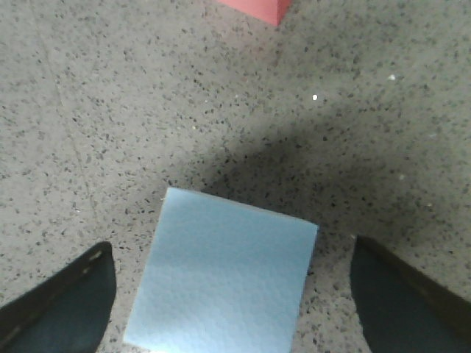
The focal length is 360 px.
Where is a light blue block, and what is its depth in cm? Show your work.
Position in the image: (219, 290)
Edge pixels: (146, 263), (298, 304)
Span in pixels = sqrt((298 - 146)^2 + (304 - 263)^2) = 157 px
True span ≈ 5.8 cm
Distance = focal length * true span / span in pixels = 360 * 5.8 / 157 = 13.3 cm
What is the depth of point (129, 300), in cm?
19.7
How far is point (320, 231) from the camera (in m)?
0.19
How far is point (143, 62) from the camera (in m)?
0.21
